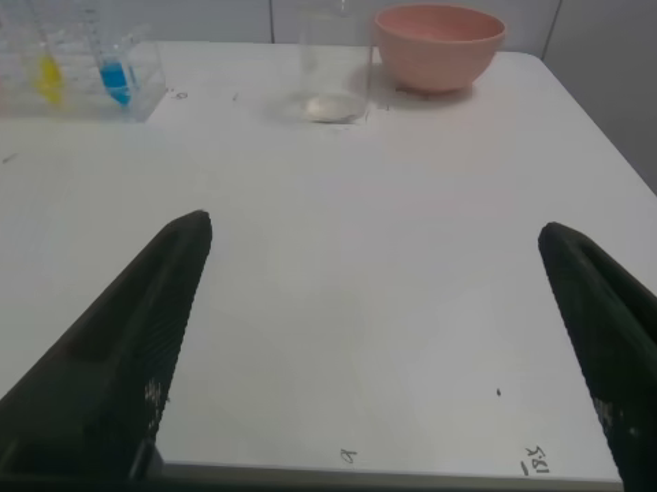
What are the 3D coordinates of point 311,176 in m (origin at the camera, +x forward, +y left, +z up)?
(0.395, 0.015, 0.061)

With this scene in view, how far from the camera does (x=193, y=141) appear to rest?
0.44 metres

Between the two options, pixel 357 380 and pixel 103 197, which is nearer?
pixel 357 380

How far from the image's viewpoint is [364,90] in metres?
0.49

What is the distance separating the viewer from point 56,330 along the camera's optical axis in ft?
0.89

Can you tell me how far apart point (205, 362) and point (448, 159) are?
28.8cm

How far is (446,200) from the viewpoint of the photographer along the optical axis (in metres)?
0.37

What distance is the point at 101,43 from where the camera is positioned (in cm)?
43.8

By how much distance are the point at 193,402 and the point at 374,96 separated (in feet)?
1.33

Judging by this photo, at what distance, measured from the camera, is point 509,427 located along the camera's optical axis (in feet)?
0.74

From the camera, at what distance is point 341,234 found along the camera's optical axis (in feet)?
1.11

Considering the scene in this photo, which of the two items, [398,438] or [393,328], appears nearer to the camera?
[398,438]

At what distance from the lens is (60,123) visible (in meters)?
0.46

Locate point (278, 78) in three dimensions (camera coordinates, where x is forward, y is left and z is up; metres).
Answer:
(0.557, 0.062, 0.209)

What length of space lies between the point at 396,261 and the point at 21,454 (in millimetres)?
271

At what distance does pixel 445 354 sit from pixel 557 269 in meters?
0.16

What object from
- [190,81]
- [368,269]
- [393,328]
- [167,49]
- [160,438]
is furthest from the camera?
[167,49]
